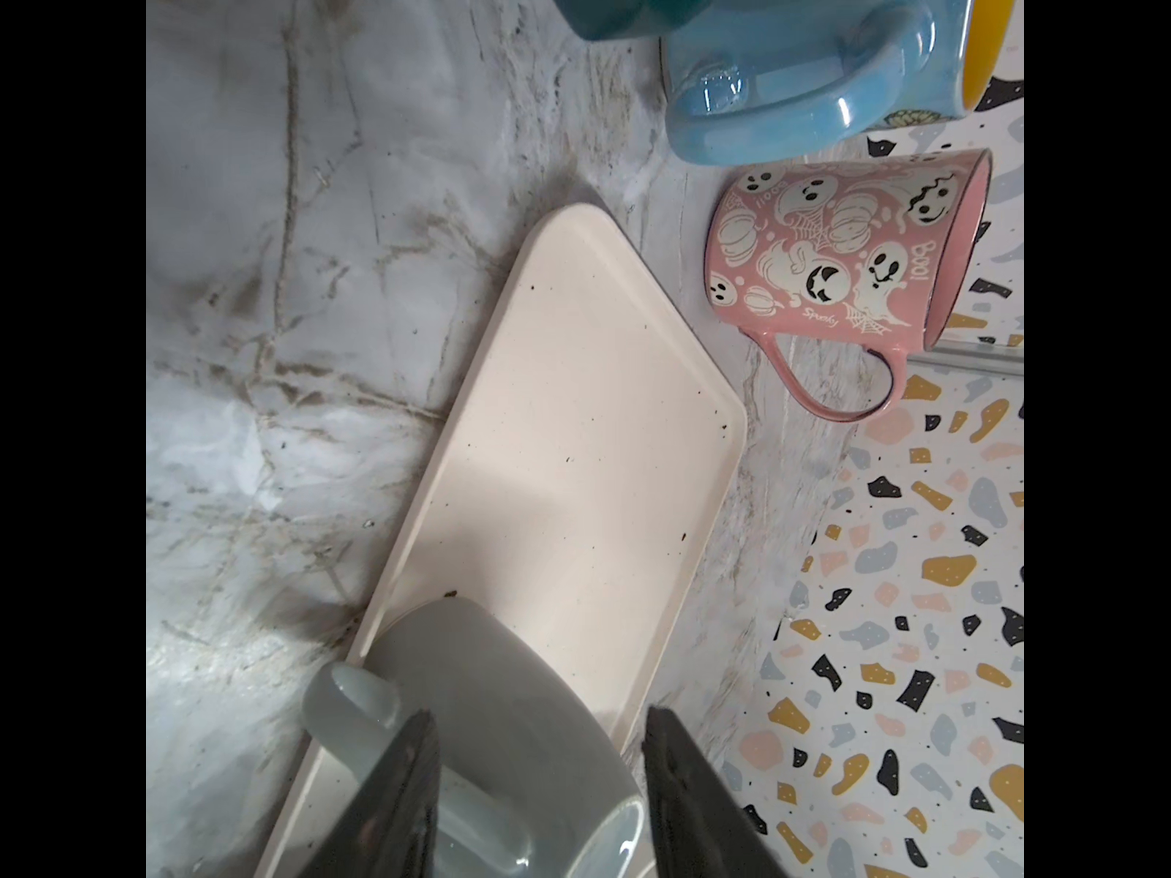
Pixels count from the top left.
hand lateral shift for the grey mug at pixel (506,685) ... left 13 millimetres
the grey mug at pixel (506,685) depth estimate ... 178 millimetres
